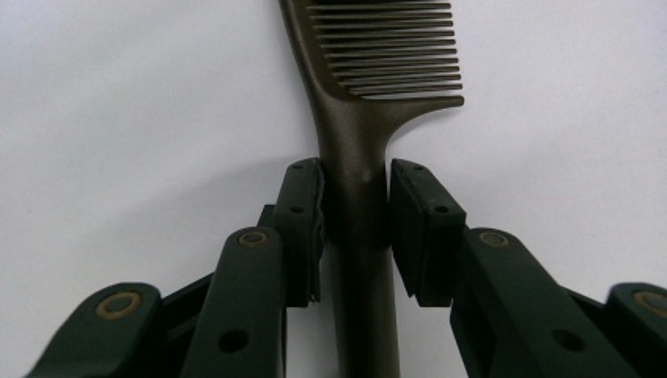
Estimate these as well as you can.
<question>Tell me: the spot at column 658, row 185 or the comb seen at column 376, row 48, which is nearer the camera?
A) the spot at column 658, row 185 B) the comb seen at column 376, row 48</question>
<answer>B</answer>
<question>Depth comparison between the spot at column 386, row 40 and the spot at column 291, row 342: which is farther?
A) the spot at column 291, row 342 B) the spot at column 386, row 40</question>
<answer>A</answer>
<question>Is the spot at column 151, row 49 more than 20 cm from where the picture was taken?
A) Yes B) No</question>
<answer>B</answer>
<question>Give the depth of the spot at column 335, row 191 relative to the camera.
A) 8.9 cm B) 13.5 cm C) 20.5 cm</question>
<answer>A</answer>
<question>please estimate depth for the spot at column 590, row 279
A) 22.4 cm B) 12.1 cm</question>
<answer>B</answer>
